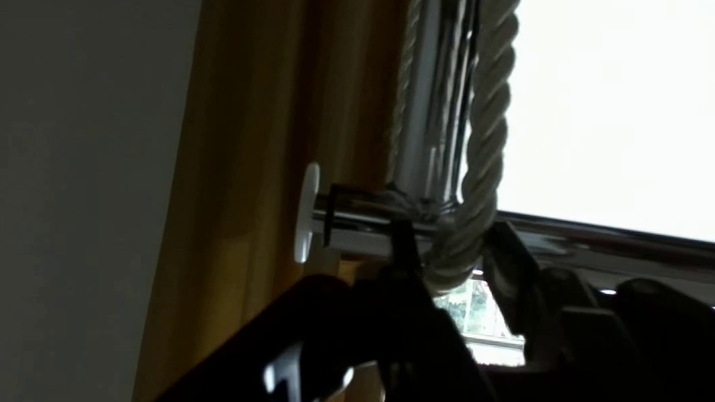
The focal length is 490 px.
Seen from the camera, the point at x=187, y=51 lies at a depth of 41.4 in.
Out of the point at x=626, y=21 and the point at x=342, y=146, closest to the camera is the point at x=342, y=146.
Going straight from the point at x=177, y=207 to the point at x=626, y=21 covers 43.0 in.
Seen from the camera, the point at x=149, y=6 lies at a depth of 41.5 in.
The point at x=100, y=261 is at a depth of 40.1 in.
